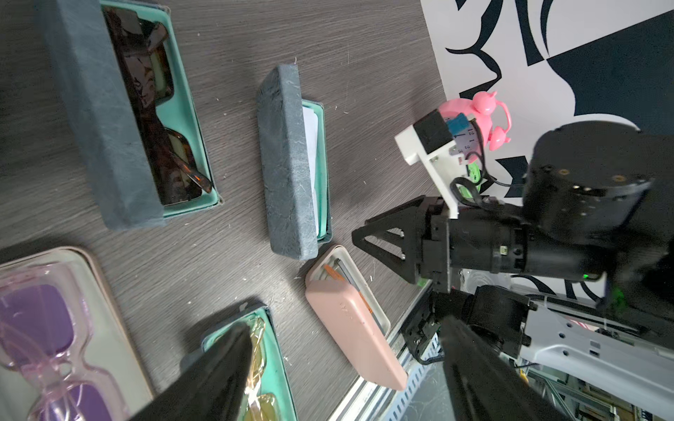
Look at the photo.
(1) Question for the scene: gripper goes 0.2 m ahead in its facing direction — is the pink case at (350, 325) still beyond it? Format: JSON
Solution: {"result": false}
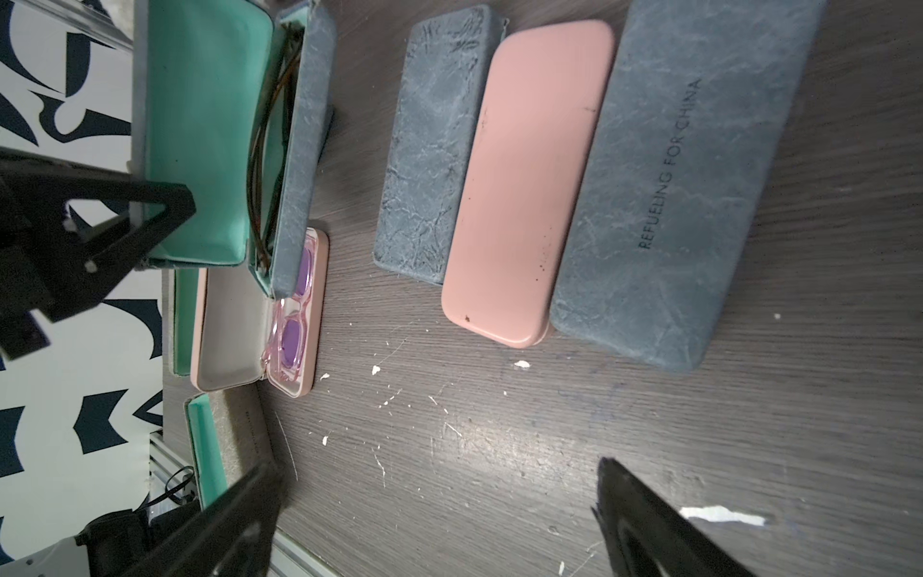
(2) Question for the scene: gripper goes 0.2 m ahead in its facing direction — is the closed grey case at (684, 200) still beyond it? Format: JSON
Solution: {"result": false}
